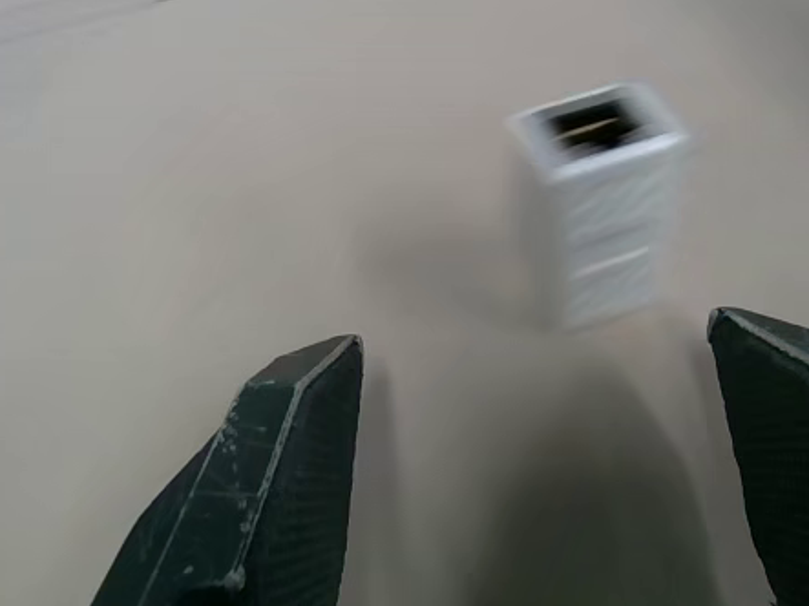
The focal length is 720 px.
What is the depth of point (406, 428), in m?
0.108
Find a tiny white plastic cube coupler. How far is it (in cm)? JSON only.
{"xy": [599, 201], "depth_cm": 9.9}
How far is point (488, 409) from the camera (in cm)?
10.9
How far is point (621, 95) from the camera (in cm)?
10.4
